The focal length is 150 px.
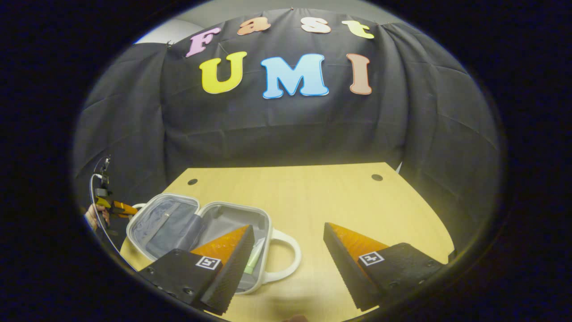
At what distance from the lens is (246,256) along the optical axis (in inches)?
4.05

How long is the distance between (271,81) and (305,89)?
0.625 ft

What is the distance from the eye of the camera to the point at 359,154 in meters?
0.80

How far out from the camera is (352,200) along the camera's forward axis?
45.0 cm

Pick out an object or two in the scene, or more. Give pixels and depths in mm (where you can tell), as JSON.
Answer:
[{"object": "green tube", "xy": [253, 260]}, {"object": "open suitcase", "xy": [203, 233], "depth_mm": 312}]

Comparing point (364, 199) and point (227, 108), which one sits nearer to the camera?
point (364, 199)

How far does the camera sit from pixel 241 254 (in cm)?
9.3

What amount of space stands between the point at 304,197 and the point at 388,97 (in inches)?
31.51

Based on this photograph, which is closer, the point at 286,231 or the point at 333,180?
the point at 286,231

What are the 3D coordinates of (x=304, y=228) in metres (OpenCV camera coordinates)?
(0.046, 0.201, 0.363)

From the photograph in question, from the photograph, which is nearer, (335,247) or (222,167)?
(335,247)

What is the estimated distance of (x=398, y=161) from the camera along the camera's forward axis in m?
0.78

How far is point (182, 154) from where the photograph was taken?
0.83m

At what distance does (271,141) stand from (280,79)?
0.40m

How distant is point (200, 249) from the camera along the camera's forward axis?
0.264 ft

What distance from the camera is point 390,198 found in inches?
16.63

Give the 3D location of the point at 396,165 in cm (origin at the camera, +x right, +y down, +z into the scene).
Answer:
(76.7, 0.6, 79.2)

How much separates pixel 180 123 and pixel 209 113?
0.875 feet
